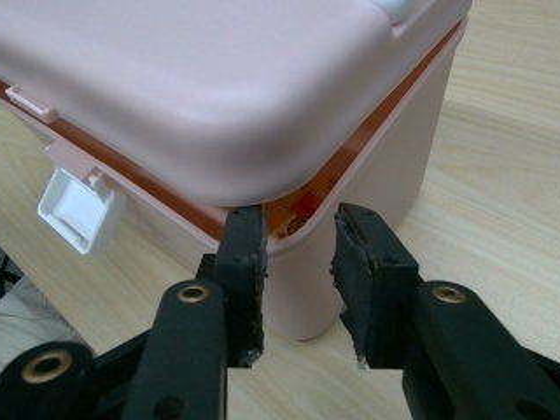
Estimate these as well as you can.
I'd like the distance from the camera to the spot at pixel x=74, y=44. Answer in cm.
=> Relative to the camera, the spot at pixel x=74, y=44 sits at a depth of 10.6 cm.
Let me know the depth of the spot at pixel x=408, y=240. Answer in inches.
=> From where the picture was taken, the spot at pixel x=408, y=240 is about 9.9 in away.
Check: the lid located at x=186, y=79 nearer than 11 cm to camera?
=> Yes.
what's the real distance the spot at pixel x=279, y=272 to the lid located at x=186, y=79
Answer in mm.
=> The real-world distance between the spot at pixel x=279, y=272 and the lid located at x=186, y=79 is approximately 69 mm.
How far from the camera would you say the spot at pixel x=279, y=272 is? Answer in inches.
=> Measured from the camera, the spot at pixel x=279, y=272 is 5.0 in away.
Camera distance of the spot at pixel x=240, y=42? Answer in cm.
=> In camera coordinates, the spot at pixel x=240, y=42 has a depth of 9.3 cm.
